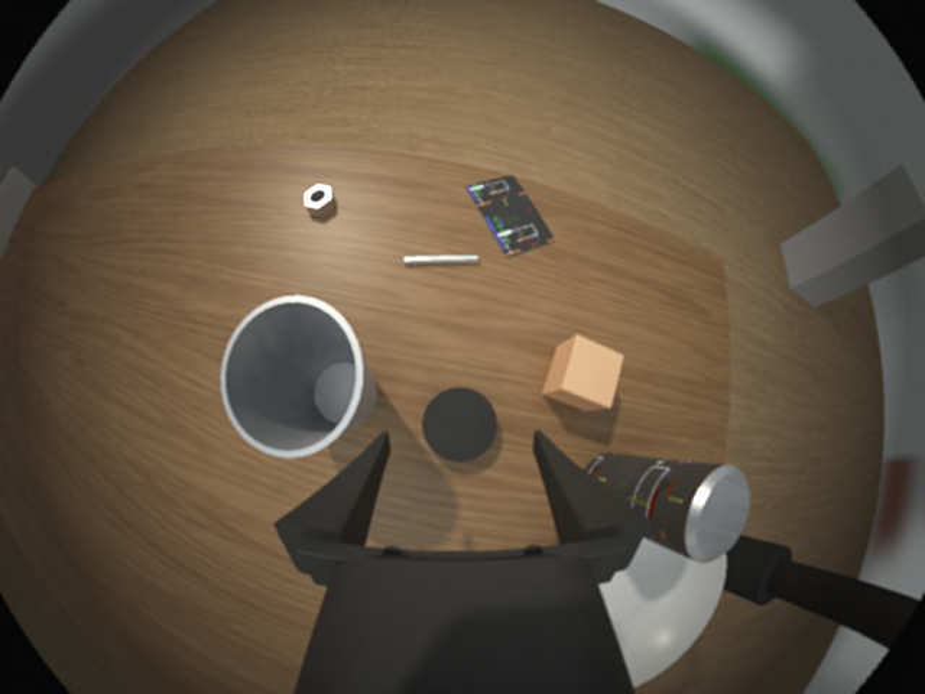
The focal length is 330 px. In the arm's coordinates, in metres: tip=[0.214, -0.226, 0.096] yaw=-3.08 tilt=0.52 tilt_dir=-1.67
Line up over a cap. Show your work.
Cap: at (460, 424)
Spot straight below the gripper: (450, 433)
Gap right in the image ≈ 0.007 m
Gap up in the image ≈ 0.007 m
Image right, in the arm's axes = (cos(yaw), sin(yaw)) = (cos(-3.08), sin(-3.08)) = (-0.998, -0.062)
Image up, in the arm's axes = (-sin(yaw), cos(yaw)) = (0.062, -0.998)
Move = gap right × image right + gap up × image up = 0.007 × (-0.998, -0.062) + 0.007 × (0.062, -0.998) = (-0.007, -0.007) m
Target = tip + move = (0.214, -0.226) + (-0.007, -0.007) = (0.207, -0.233) m
Length of the move = √((-0.007)² + (-0.007)²) = 0.010 m
Lined up to begin with (within 0.02 m)? 0.010 < 0.02, so yes
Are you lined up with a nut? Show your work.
Nut: at (317, 195)
Spot straight below the gripper: (450, 433)
Gap right in the image ≈ -0.128 m
Gap up in the image ≈ 0.210 m
Image right, in the arm's axes = (cos(yaw), sin(yaw)) = (cos(-3.08), sin(-3.08)) = (-0.998, -0.062)
Image up, in the arm's axes = (-sin(yaw), cos(yaw)) = (0.062, -0.998)
Move = gap right × image right + gap up × image up = -0.128 × (-0.998, -0.062) + 0.210 × (0.062, -0.998) = (0.141, -0.202) m
Target = tip + move = (0.214, -0.226) + (0.141, -0.202) = (0.355, -0.428) m
Length of the move = √(0.141² + (-0.202)²) = 0.246 m
Lined up (within 0.02 m)? 0.246 ≥ 0.02, so no
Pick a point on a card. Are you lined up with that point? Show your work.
Card: at (510, 216)
Spot straight below the gripper: (450, 433)
Gap right in the image ≈ 0.057 m
Gap up in the image ≈ 0.191 m
Image right, in the arm's axes = (cos(yaw), sin(yaw)) = (cos(-3.08), sin(-3.08)) = (-0.998, -0.062)
Image up, in the arm's axes = (-sin(yaw), cos(yaw)) = (0.062, -0.998)
Move = gap right × image right + gap up × image up = 0.057 × (-0.998, -0.062) + 0.191 × (0.062, -0.998) = (-0.045, -0.194) m
Target = tip + move = (0.214, -0.226) + (-0.045, -0.194) = (0.169, -0.420) m
Length of the move = √((-0.045)² + (-0.194)²) = 0.199 m
Lined up (within 0.02 m)? 0.199 ≥ 0.02, so no
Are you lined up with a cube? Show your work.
Cube: at (584, 375)
Spot straight below the gripper: (450, 433)
Gap right in the image ≈ 0.092 m
Gap up in the image ≈ 0.038 m
Image right, in the arm's axes = (cos(yaw), sin(yaw)) = (cos(-3.08), sin(-3.08)) = (-0.998, -0.062)
Image up, in the arm's axes = (-sin(yaw), cos(yaw)) = (0.062, -0.998)
Move = gap right × image right + gap up × image up = 0.092 × (-0.998, -0.062) + 0.038 × (0.062, -0.998) = (-0.089, -0.044) m
Target = tip + move = (0.214, -0.226) + (-0.089, -0.044) = (0.125, -0.270) m
Length of the move = √((-0.089)² + (-0.044)²) = 0.099 m
Lined up (within 0.02 m)? 0.099 ≥ 0.02, so no
